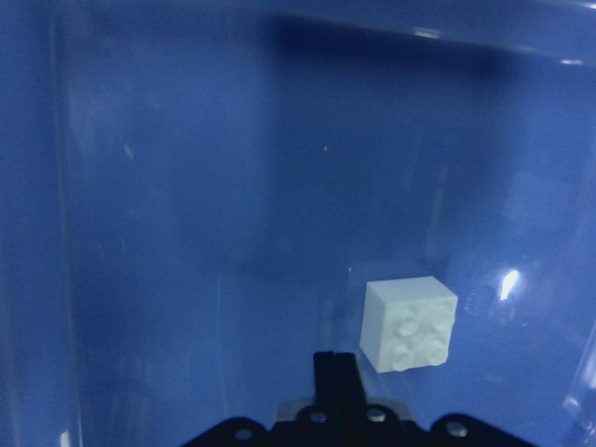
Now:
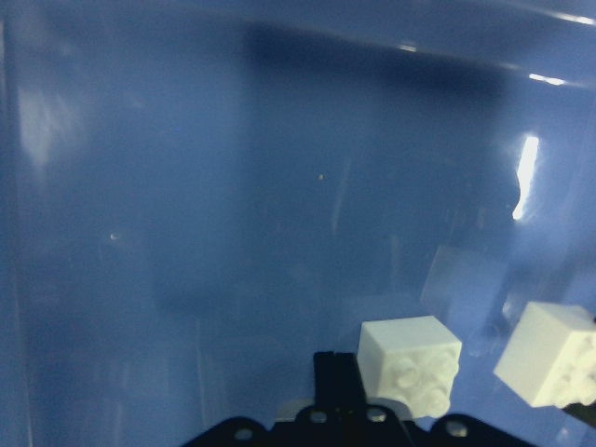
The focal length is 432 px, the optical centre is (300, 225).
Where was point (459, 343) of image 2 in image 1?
[455, 297]
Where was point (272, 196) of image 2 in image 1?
[280, 166]
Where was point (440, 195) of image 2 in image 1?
[434, 163]
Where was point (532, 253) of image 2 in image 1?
[523, 218]
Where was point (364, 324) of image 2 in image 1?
[368, 283]
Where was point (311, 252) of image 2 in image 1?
[317, 218]
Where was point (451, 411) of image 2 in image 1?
[453, 369]
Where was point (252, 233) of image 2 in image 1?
[264, 200]
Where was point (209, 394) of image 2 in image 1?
[230, 350]
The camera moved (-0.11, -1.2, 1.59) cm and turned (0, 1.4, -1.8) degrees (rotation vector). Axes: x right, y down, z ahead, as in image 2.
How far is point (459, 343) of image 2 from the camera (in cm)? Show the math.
Same point in image 1: (455, 297)
Lens distortion: small
Corrected for the turn = (455, 297) rotated by (0, -1.4, 1.8) degrees = (441, 301)
Disparity in y = 301 − 343 = -42 px
Pixels from centre = 301 − 225 = 76 px
Depth = (focal length × move down − pixels from centre × move ahead) / disparity = (432 × (-1.2) − 76 × 1.59) / (-42) = (-518.4 − 120.84) / (-42) = -639.24 / (-42) = 15.2 cm
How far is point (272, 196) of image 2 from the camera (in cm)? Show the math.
Same point in image 1: (280, 166)
Lens distortion: small
Corrected for the turn = (280, 166) rotated by (0, -1.4, 1.8) degrees = (271, 165)
Disparity in y = 165 − 196 = -31 px
Pixels from centre = 165 − 225 = -60 px
Depth = (focal length × move down − pixels from centre × move ahead) / disparity = (432 × (-1.2) − (-60) × 1.59) / (-31) = (-518.4 − (-95.4)) / (-31) = -423 / (-31) = 13.6 cm
